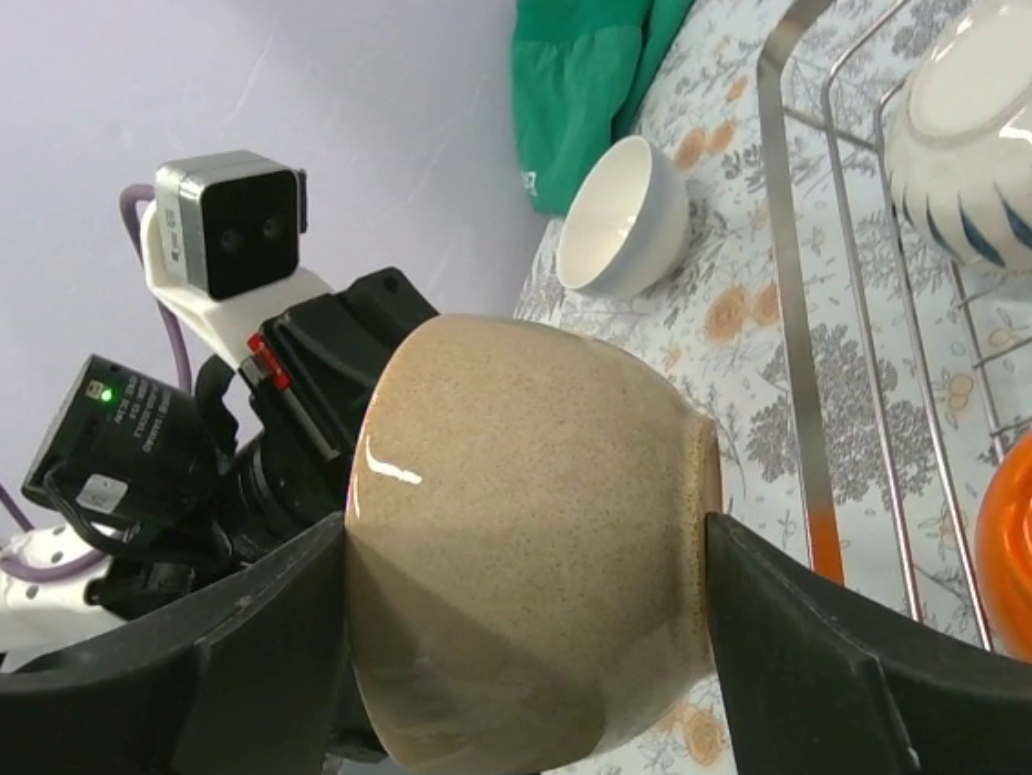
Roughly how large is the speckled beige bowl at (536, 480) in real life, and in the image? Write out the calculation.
Actual size ≈ 9.4 cm
Opposite edges: (515, 774), (545, 326)
Size in the image = √((545 - 515)² + (774 - 326)²) = 449 px
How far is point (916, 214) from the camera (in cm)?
27.5
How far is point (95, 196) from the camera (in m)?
0.672
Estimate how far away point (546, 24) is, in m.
0.713
